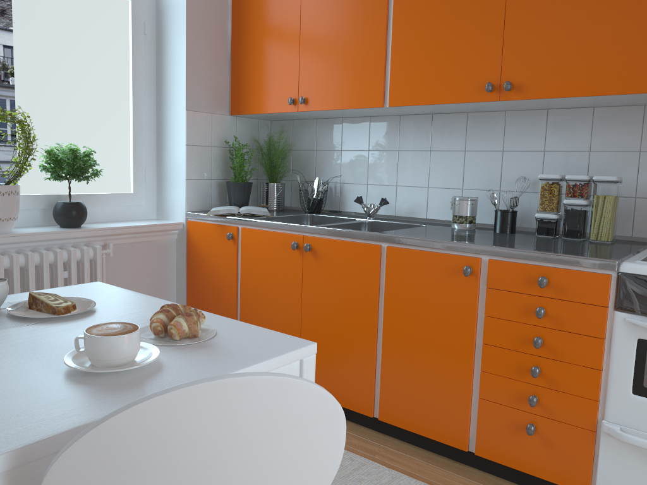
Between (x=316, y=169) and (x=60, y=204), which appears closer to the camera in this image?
(x=60, y=204)

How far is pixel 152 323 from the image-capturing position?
3.69 ft

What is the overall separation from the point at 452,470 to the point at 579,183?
1225 millimetres

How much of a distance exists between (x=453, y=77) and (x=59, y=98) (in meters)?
1.87

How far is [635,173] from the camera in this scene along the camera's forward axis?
7.49 ft

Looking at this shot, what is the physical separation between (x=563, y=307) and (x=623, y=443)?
46 cm

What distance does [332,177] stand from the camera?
326 centimetres

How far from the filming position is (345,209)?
3.22 meters

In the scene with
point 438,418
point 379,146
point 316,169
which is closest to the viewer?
point 438,418

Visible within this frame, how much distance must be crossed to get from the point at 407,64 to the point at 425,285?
40.0 inches

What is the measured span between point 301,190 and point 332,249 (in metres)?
0.80

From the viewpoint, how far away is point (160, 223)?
2.99m

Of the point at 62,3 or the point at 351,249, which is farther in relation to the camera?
the point at 62,3

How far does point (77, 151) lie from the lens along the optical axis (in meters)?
2.62

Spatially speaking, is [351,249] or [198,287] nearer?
[351,249]

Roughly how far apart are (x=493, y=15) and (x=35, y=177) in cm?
219

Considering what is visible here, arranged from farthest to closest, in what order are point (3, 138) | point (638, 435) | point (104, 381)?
point (3, 138), point (638, 435), point (104, 381)

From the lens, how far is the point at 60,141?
109 inches

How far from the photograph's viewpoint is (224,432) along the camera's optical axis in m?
0.71

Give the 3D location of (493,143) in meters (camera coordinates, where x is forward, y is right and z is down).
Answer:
(2.65, 0.88, -0.44)

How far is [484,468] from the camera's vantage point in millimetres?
2118

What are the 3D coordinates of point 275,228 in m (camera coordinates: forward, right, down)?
(2.67, -0.15, -0.04)

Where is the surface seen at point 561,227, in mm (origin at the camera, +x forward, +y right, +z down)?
(2482, 1129, -38)
